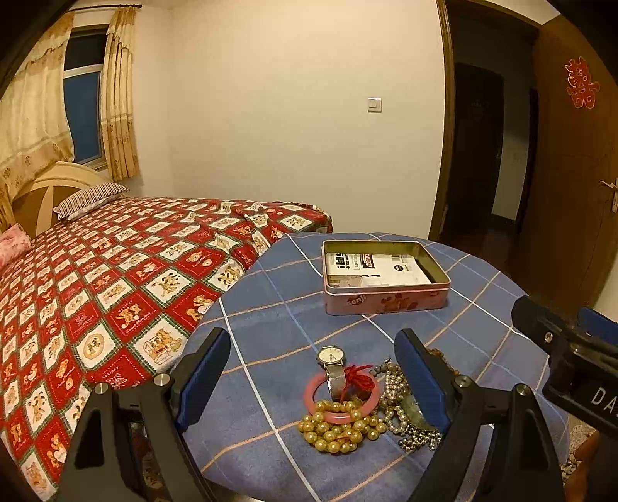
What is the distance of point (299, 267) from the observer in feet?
1.446

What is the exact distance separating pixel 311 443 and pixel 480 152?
333.9 cm

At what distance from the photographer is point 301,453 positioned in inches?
6.55

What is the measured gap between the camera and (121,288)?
1.194 ft

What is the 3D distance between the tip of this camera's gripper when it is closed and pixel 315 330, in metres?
0.192

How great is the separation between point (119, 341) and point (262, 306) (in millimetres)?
244

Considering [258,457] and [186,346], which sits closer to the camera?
[258,457]

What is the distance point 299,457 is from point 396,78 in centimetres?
167.1

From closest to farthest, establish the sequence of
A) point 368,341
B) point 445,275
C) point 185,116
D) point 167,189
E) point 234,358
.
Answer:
point 234,358
point 368,341
point 445,275
point 185,116
point 167,189

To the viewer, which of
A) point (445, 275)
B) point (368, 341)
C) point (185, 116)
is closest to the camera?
point (368, 341)

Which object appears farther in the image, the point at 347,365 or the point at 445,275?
the point at 445,275

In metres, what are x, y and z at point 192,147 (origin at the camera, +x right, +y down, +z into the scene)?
(-1.104, -1.101, 1.803)

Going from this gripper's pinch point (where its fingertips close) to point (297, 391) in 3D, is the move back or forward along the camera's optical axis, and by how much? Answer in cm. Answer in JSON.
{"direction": "forward", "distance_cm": 10.1}

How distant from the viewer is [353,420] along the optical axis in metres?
0.183

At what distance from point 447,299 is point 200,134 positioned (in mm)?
2192

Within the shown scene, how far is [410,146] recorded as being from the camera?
1.247 m

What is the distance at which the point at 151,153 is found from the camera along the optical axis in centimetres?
176.0

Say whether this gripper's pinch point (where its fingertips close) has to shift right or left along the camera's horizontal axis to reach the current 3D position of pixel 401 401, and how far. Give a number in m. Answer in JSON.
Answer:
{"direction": "right", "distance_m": 0.088}

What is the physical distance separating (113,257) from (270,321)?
0.551m

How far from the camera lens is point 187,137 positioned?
176.6 cm

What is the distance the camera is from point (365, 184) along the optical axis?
147.6 cm

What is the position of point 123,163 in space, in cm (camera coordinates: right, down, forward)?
(-162.6, -88.6, 143.5)

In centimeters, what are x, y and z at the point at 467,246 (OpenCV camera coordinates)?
(152.3, -19.4, 194.7)

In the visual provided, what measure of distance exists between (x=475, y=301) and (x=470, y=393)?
37.1 centimetres

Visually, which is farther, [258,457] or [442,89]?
[442,89]

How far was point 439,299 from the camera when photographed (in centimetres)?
33.4

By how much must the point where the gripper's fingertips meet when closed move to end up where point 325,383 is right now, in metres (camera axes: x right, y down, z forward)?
(0.016, 0.097, 0.114)
